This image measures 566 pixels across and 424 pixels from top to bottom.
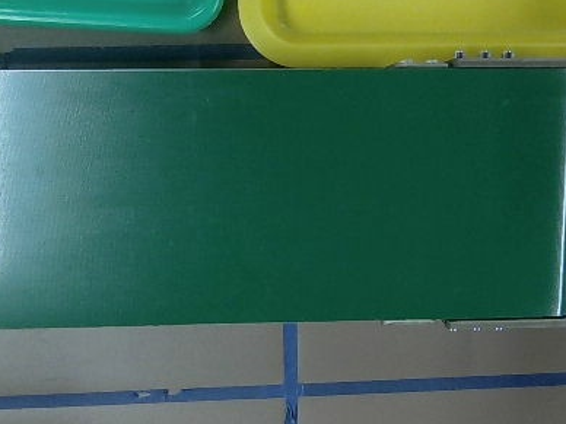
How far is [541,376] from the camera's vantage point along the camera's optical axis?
48.7cm

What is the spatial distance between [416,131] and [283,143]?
0.253 ft

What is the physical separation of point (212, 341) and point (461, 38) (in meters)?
0.267

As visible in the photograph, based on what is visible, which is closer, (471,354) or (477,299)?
(477,299)

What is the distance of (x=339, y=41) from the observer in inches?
16.93

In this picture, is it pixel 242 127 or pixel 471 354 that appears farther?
pixel 471 354

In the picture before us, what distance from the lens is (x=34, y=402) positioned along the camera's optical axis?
48.5 cm

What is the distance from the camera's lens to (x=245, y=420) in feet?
1.605

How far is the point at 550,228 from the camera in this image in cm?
39.8

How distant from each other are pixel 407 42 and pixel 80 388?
326 millimetres

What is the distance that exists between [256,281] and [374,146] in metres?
0.105

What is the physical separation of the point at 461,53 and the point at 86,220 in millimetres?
237

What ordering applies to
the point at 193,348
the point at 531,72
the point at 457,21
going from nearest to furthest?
1. the point at 531,72
2. the point at 457,21
3. the point at 193,348

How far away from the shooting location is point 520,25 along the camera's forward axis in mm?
448

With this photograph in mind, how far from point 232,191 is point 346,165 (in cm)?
6.8

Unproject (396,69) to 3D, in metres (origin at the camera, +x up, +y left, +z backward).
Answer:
(0.081, -0.064, -0.385)

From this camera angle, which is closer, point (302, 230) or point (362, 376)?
point (302, 230)

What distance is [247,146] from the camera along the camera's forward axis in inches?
15.37

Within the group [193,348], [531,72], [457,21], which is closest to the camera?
[531,72]

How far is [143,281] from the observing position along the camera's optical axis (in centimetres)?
40.0

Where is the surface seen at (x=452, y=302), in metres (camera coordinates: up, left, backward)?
(-0.054, -0.102, -0.402)

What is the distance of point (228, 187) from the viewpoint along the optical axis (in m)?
0.393

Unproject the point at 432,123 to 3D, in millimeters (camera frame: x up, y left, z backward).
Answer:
(51, -86, -389)
